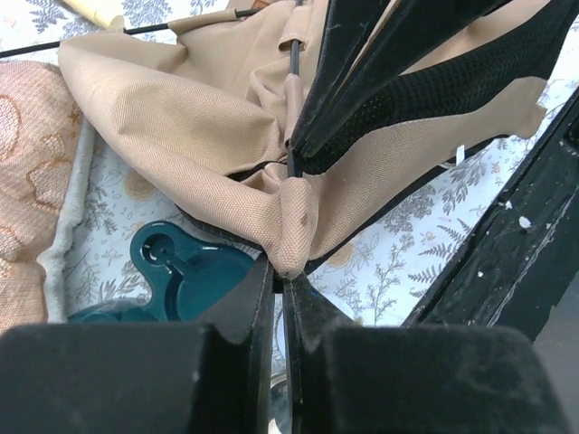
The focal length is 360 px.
| depth order pixel 301,272 vs pixel 163,302 - farther | Pixel 163,302 |
| sensor-to-pixel 447,193 distance | 43.5 cm |
| pixel 300,163 distance to camera | 14.5 cm |
| pixel 309,53 z distance from camera | 28.7 cm |
| Euclidean pixel 486,278–pixel 163,302 | 37.2 cm |
| Euclidean distance pixel 312,89 to pixel 447,193 | 36.8 cm |
